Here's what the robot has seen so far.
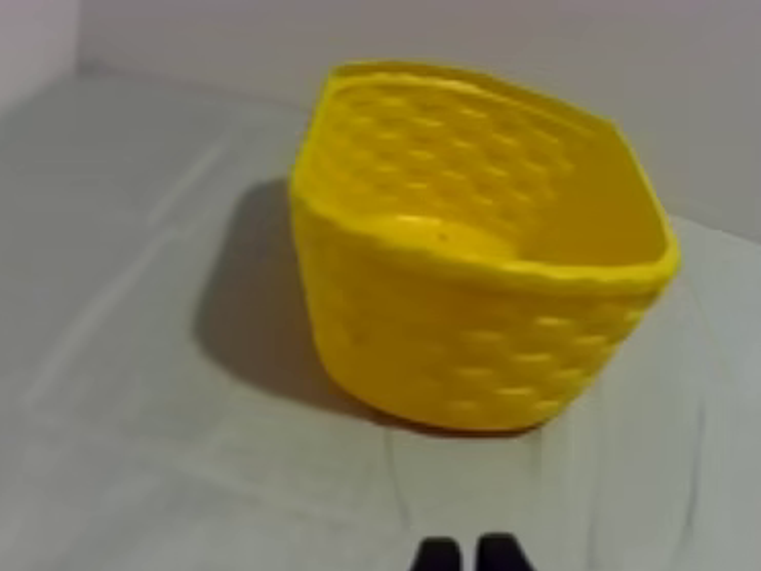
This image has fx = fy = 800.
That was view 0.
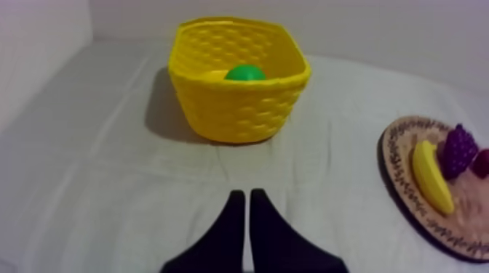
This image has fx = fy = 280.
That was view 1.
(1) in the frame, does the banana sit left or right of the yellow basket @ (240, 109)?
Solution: right
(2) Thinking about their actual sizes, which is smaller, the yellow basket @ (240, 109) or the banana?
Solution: banana
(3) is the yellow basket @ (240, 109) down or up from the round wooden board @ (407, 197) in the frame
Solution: up
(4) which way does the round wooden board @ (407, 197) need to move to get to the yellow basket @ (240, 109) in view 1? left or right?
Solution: left
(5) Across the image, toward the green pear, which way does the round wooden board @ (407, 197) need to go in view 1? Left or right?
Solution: left
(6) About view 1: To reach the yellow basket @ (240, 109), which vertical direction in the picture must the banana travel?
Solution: up
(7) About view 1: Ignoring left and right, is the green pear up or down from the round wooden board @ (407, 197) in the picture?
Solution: up
